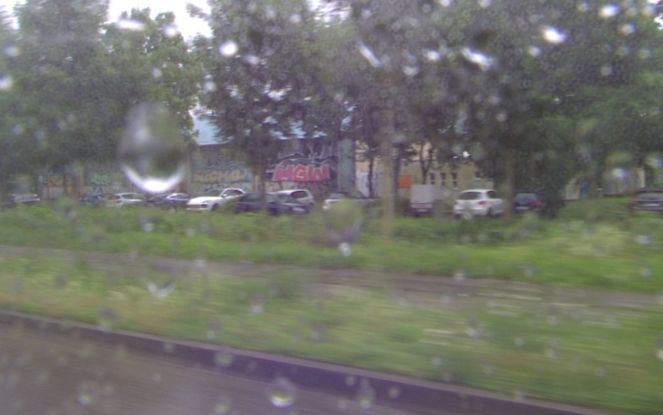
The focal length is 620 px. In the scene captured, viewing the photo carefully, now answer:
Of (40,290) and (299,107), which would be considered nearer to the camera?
(40,290)

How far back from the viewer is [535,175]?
1338 inches

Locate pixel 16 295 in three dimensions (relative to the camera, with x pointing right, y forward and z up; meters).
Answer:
(-4.04, 7.98, -1.08)

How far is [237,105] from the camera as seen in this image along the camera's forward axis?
22.1m

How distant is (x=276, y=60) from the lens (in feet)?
72.0

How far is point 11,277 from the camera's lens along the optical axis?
29.6 ft

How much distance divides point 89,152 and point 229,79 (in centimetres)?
647

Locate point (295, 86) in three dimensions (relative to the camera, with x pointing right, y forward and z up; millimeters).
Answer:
(-1296, 22329, 4185)

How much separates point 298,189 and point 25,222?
62.3 ft

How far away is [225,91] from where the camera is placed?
2254cm

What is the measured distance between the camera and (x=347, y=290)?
7.40m

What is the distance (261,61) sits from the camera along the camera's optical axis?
2241cm

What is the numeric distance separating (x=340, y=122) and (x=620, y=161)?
52.2ft

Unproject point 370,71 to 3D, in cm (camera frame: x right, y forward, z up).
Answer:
(77, 1218, 256)

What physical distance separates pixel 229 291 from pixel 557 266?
220 inches

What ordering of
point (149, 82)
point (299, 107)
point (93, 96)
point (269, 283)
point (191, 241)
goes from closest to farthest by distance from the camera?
point (269, 283) → point (191, 241) → point (93, 96) → point (149, 82) → point (299, 107)

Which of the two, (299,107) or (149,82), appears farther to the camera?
(299,107)

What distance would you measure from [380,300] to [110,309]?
3129mm

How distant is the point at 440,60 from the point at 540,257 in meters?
4.36

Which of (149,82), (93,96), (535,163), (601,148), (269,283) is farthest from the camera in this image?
(535,163)

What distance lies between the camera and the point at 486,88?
19.2 metres

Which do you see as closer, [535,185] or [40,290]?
[40,290]

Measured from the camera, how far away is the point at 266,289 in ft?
24.1
